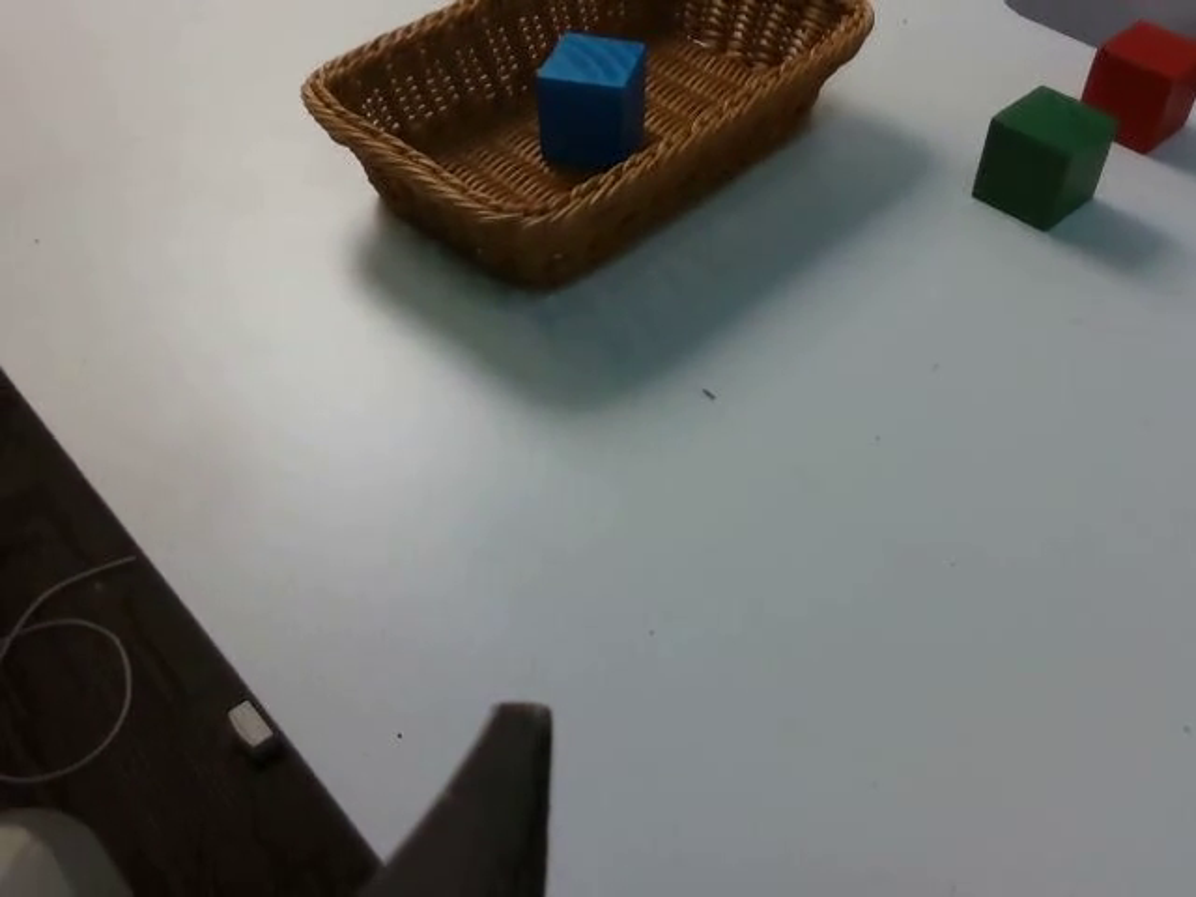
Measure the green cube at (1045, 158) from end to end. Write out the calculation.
True size ≈ 6.9 cm
Endpoints: (988, 134), (1098, 181)
Size in pixels = √((1098 − 988)² + (181 − 134)²) = 120 px
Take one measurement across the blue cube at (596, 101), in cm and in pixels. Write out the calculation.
True size ≈ 5.9 cm
Endpoints: (538, 99), (642, 103)
Size in pixels = √((642 − 538)² + (103 − 99)²) = 104 px
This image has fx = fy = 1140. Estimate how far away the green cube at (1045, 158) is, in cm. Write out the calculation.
Depth = focal length × true size / size in pixels = 1140 × 6.9 / 120 = 65.5 cm
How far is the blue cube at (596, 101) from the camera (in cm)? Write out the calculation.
Depth = focal length × true size / size in pixels = 1140 × 5.9 / 104 = 64.7 cm
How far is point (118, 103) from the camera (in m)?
0.73
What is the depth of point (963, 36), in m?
0.78
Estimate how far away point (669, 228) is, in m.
0.64
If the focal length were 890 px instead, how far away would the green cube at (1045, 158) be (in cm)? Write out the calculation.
Depth = focal length × true size / size in pixels = 890 × 6.9 / 120 = 51.2 cm
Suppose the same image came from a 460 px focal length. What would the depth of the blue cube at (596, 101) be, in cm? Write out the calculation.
Depth = focal length × true size / size in pixels = 460 × 5.9 / 104 = 26.1 cm
